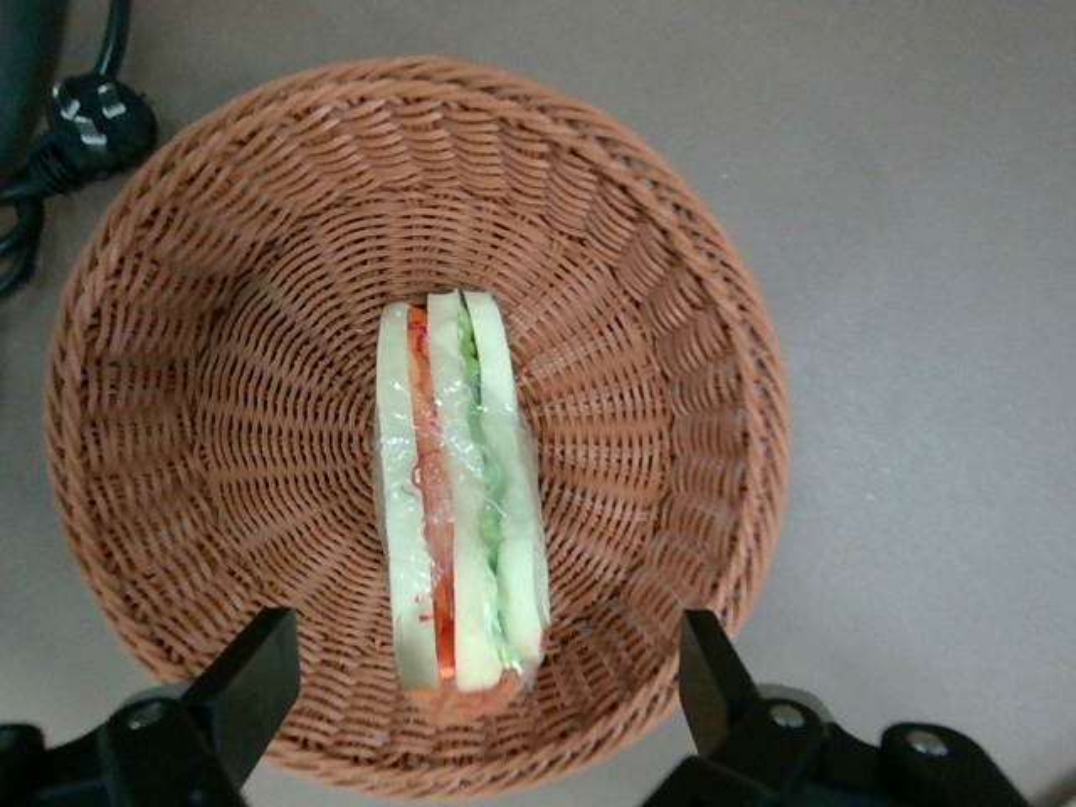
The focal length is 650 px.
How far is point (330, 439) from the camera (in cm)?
29.5
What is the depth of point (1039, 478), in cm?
29.4
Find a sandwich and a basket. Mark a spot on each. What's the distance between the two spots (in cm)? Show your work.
Sandwich: pixel (458, 474), depth ~ 21.1 cm
Basket: pixel (348, 189), depth ~ 27.5 cm
Offset in the image plane ~ 12.7 cm
Depth offset = 27.5 - 21.1 = 6.4 cm
Distance = sqrt(offset in the image plane**2 + depth offset**2) = sqrt(12.7**2 + 6.4**2) = 14.2 cm
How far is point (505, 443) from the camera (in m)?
0.224
